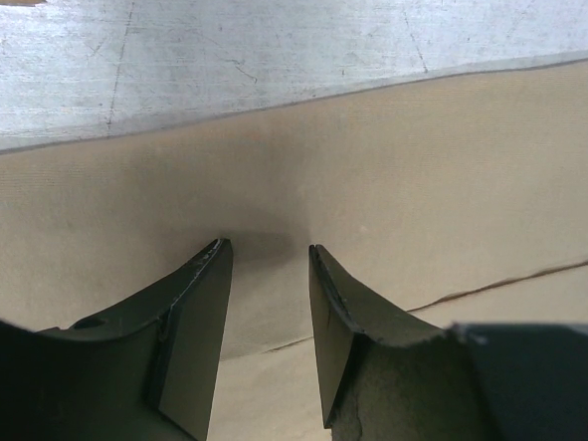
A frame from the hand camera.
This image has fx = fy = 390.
Question: quick check: the tan cloth at (444, 186) left or right of the tool tip
Answer: Right

